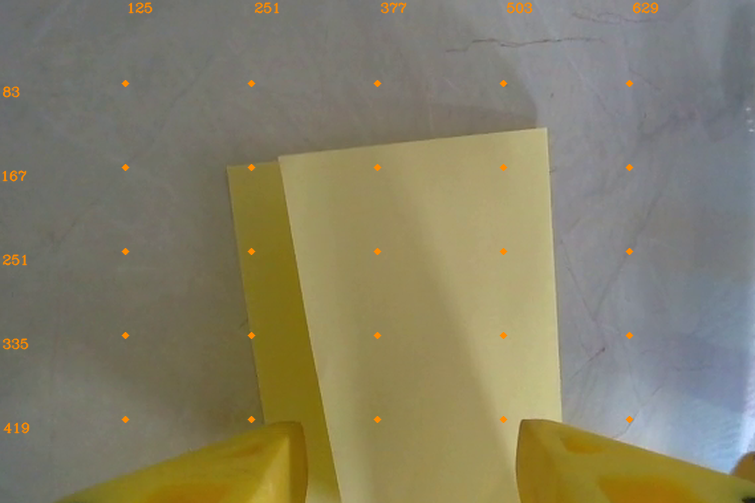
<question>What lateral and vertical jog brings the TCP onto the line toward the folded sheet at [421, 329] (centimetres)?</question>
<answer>The sideways and vertical offset from the gripper's axis to the folded sheet at [421, 329] is 0.3 centimetres right and 0.4 centimetres up.</answer>
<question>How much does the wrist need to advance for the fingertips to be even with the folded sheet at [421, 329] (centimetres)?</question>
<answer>The forward offset of the folded sheet at [421, 329] from the gripper's fingertips along the tool axis is 3.1 centimetres.</answer>
